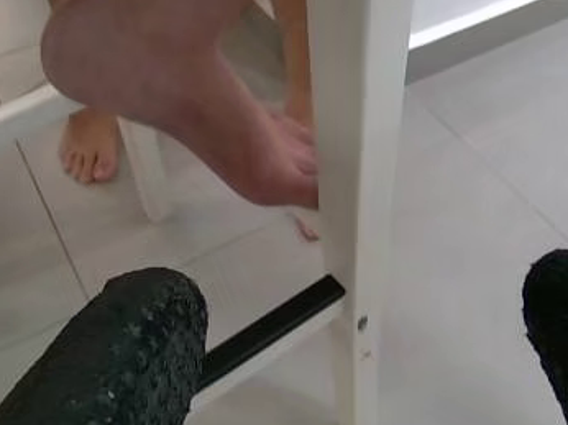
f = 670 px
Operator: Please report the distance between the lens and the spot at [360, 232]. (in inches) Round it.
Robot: 18 inches.
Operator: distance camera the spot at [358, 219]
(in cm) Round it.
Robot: 44 centimeters.
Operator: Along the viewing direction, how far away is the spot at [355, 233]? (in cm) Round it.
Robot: 45 centimeters.
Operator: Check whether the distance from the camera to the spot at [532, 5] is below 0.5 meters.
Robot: No.
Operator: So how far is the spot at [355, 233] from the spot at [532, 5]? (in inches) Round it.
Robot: 34 inches.
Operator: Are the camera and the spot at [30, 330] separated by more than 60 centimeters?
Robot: Yes.
